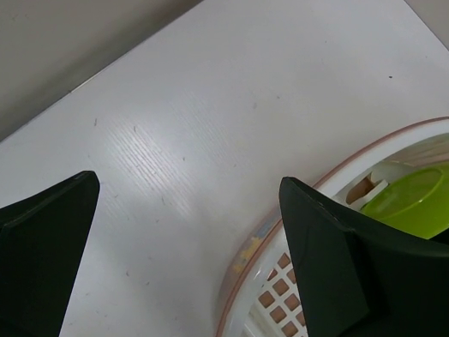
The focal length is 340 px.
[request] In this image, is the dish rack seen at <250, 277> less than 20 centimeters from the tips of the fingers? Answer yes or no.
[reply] Yes.
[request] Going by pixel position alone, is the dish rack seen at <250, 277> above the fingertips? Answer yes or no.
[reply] No.
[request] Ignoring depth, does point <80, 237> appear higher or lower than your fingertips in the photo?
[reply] Lower.
